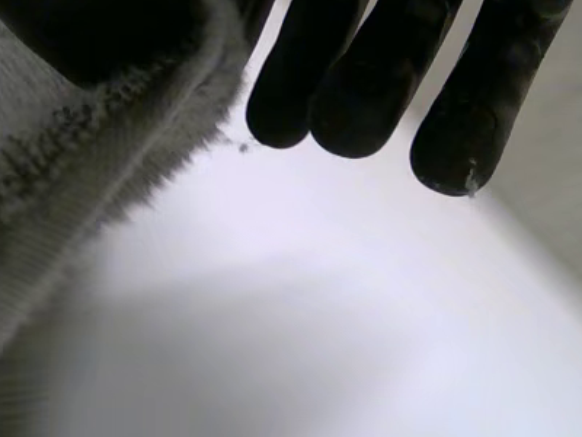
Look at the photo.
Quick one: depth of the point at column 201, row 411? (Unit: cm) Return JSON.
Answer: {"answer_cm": 25.4}
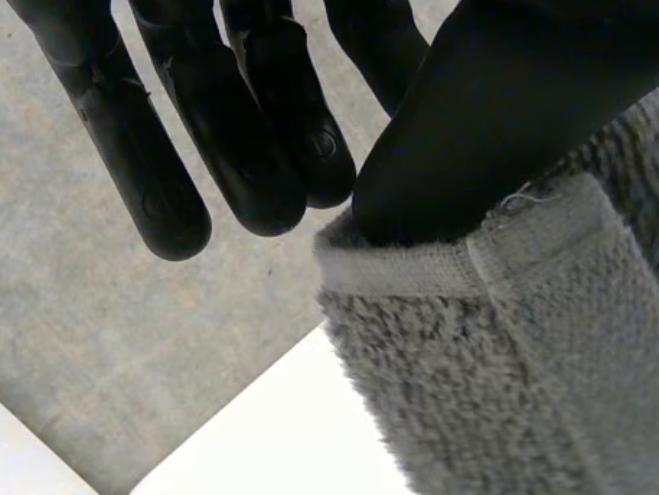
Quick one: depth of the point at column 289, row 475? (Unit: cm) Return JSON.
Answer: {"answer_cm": 52.1}
